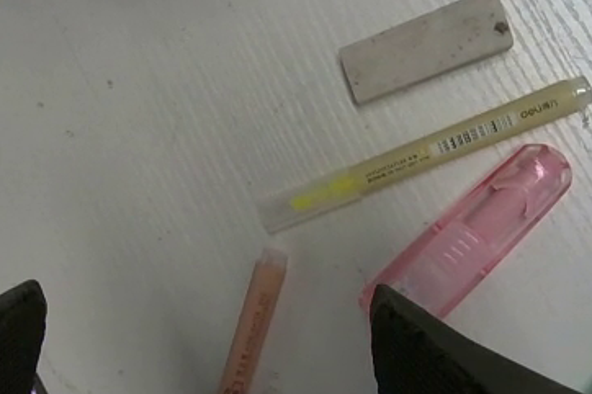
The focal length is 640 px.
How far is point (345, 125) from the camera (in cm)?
23.7
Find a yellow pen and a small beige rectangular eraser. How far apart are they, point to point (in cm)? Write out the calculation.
Yellow pen: pixel (568, 97), depth ≈ 20.4 cm
Small beige rectangular eraser: pixel (466, 31), depth ≈ 21.0 cm
Difference in the image plane ≈ 3.8 cm
Depth difference = 21.0 - 20.4 = 0.6 cm
Total distance = sqrt(difference in the image plane^2 + depth difference^2) = sqrt(3.8^2 + 0.6^2) = 3.8 cm
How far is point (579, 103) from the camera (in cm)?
20.5
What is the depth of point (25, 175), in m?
0.28
